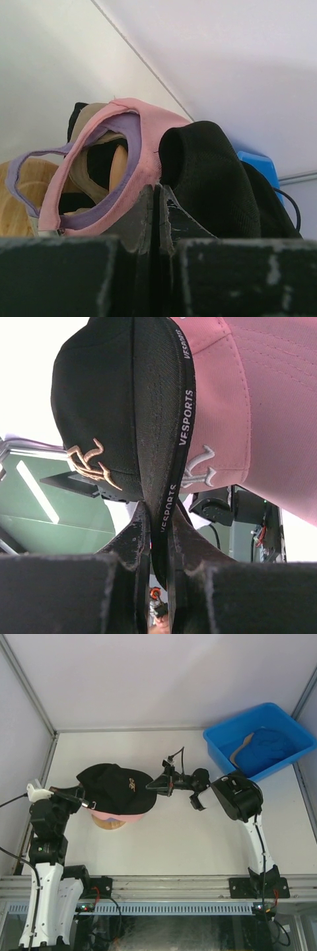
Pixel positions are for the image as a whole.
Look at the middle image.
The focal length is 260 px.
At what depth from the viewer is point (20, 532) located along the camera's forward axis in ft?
7.737

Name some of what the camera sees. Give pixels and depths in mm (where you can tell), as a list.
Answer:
- pink hat [281,416]: 151 mm
- black hat [116,390]

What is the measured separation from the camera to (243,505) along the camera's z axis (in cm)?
48.6

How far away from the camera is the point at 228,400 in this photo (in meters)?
0.156

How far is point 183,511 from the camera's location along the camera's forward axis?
0.420 feet

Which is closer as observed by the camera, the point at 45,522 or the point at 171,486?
the point at 171,486

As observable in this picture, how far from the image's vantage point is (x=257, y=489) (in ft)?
0.592

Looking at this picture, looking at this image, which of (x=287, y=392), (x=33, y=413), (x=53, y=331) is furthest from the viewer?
(x=33, y=413)

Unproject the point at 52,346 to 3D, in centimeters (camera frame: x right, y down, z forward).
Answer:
(-27.6, -33.5, 67.3)

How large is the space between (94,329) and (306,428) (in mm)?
141

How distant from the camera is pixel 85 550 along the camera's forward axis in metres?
2.366

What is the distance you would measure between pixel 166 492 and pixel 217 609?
81mm

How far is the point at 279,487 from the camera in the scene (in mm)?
168

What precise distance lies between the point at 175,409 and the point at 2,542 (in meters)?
2.818

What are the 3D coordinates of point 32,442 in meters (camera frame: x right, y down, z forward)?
(-0.489, -0.130, 1.008)

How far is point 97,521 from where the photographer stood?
1894mm

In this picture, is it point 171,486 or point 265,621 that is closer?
point 265,621

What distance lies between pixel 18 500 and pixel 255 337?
2082 millimetres
